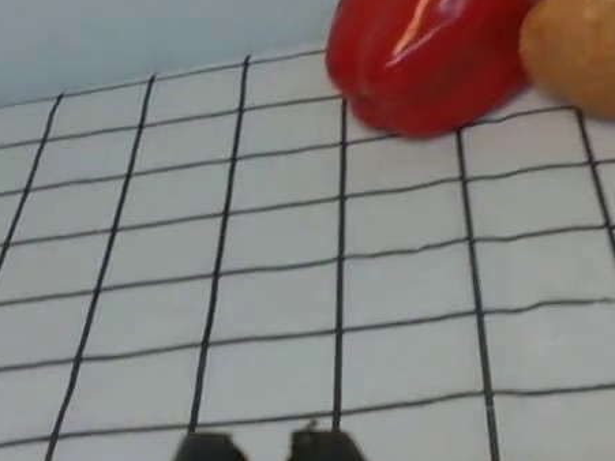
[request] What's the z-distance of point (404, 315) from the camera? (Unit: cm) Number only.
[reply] 40.2
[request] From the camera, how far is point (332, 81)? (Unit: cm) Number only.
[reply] 49.7
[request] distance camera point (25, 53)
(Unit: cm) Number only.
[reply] 59.1
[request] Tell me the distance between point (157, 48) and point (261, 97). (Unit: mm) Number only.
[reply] 77
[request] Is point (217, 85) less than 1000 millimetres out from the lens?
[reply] yes
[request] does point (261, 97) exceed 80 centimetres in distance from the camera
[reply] no
